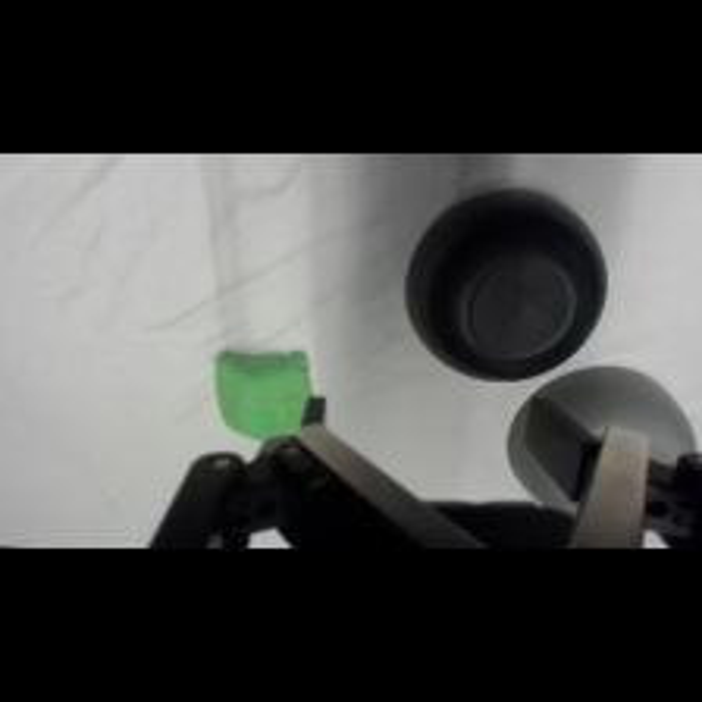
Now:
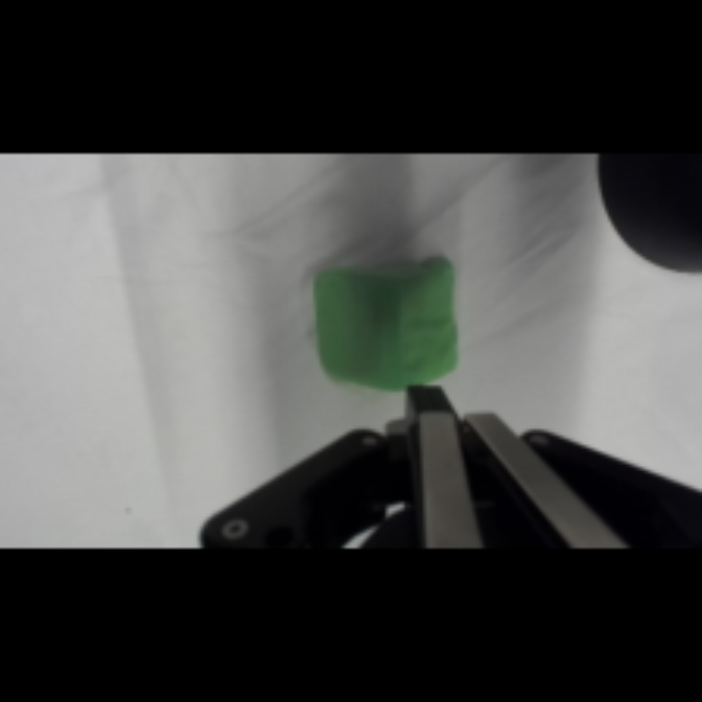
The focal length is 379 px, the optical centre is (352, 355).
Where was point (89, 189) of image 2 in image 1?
[68, 293]
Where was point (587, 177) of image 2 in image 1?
[399, 305]
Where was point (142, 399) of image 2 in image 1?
[106, 424]
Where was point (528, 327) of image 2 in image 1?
[364, 399]
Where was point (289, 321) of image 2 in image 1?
[201, 383]
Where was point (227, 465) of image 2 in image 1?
[163, 470]
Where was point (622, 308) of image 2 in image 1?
[430, 391]
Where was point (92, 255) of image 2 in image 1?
[71, 333]
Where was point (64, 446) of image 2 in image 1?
[57, 449]
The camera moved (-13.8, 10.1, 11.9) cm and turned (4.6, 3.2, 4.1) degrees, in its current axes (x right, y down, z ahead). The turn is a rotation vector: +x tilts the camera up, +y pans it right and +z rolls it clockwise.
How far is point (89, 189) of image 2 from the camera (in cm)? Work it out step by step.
In image 1: (68, 293)
Lens distortion: small
Corrected for the turn = (68, 293) rotated by (-4.6, -3.2, -4.1) degrees = (33, 344)
Shift in y = 344 - 189 = 155 px
Pixels from centre = 344 - 355 = -11 px
Depth = (focal length * move down - pixels from centre * move ahead) / shift = (379 * 10.1 - (-11) * 11.9) / 155 = (3827.9 - (-130.9)) / 155 = 3958.8 / 155 = 25.5 cm
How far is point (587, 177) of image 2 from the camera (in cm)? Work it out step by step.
In image 1: (399, 305)
Lens distortion: small
Corrected for the turn = (399, 305) rotated by (-4.6, -3.2, -4.1) degrees = (375, 333)
Shift in x = 375 - 587 = -212 px
Pixels from centre = 375 - 352 = 23 px
Depth = (focal length * move right - pixels from centre * move ahead) / shift = (379 * (-13.8) - 23 * 11.9) / (-212) = (-5230.2 - 273.7) / (-212) = -5503.9 / (-212) = 26.0 cm
